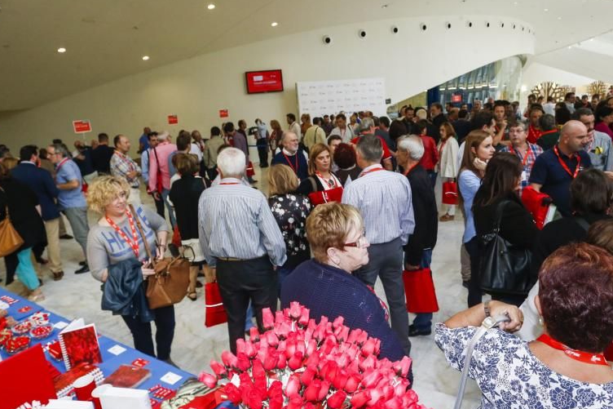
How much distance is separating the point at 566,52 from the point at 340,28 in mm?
23778

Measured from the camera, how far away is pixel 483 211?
2217mm

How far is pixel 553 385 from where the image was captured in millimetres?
866

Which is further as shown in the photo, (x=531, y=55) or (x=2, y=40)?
(x=531, y=55)

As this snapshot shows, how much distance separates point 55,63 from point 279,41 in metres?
6.49

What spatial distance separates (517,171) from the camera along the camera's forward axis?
6.98 feet

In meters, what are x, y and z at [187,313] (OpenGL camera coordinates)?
(-1.08, -1.00, -3.68)

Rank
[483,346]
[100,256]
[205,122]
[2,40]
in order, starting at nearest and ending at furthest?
[483,346] → [100,256] → [2,40] → [205,122]

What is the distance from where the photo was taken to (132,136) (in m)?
13.4

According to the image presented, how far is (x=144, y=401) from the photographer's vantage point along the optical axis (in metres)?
1.27

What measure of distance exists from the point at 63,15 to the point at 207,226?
23.4 ft

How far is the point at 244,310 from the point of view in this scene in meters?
2.58

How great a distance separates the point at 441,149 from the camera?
193 inches

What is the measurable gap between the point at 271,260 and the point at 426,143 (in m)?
3.55

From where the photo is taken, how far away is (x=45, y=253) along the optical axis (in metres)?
5.71

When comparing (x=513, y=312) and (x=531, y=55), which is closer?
(x=513, y=312)

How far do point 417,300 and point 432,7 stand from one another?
43.7 ft

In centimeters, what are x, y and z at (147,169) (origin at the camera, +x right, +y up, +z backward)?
(-241, 54, -605)

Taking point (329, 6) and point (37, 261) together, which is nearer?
point (37, 261)

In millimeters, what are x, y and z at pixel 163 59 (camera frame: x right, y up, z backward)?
(-4341, 4454, -11958)

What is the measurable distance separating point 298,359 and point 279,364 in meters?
0.04

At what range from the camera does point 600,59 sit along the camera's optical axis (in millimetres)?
25178

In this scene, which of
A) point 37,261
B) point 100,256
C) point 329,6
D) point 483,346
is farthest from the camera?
point 329,6
